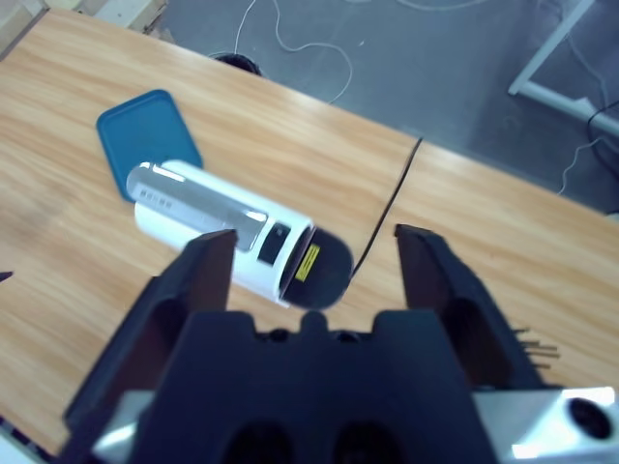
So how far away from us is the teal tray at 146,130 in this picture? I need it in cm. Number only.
60.3

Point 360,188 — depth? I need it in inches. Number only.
22.3

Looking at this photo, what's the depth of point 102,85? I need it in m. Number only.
0.636

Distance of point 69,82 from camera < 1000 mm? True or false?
true

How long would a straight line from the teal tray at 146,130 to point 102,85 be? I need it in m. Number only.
0.175

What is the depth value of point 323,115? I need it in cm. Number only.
61.2

